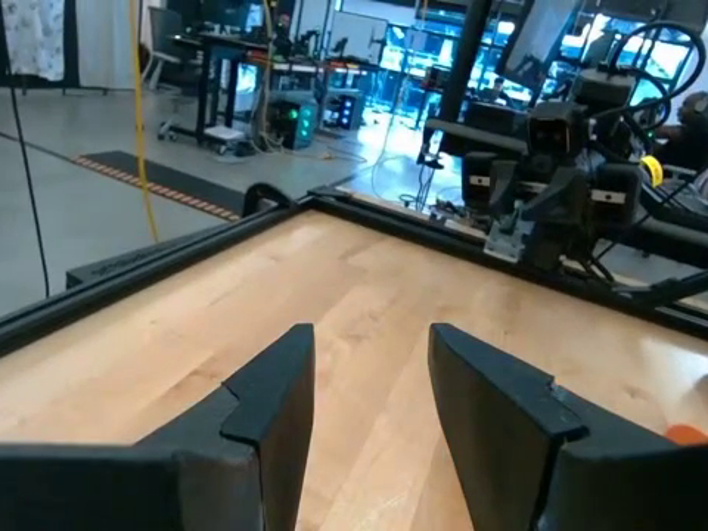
Of the spot at pixel x=493, y=173 and the spot at pixel x=511, y=391, the camera is farther from the spot at pixel x=493, y=173.
The depth of the spot at pixel x=229, y=418 is 63 millimetres.
The camera is separated from the spot at pixel x=288, y=465 by 75 millimetres.
The spot at pixel x=410, y=505 is at a depth of 297 millimetres.
The estimated distance from the spot at pixel x=288, y=465 to the spot at pixel x=211, y=30 is 4964 millimetres.
Seen from the camera, the spot at pixel x=307, y=126 lies at a depth of 4881 millimetres.
The spot at pixel x=211, y=30 appears at a camera distance of 4330 millimetres.
The actual distance between the spot at pixel x=493, y=173 and the spot at pixel x=229, y=418 is close to 532 millimetres.
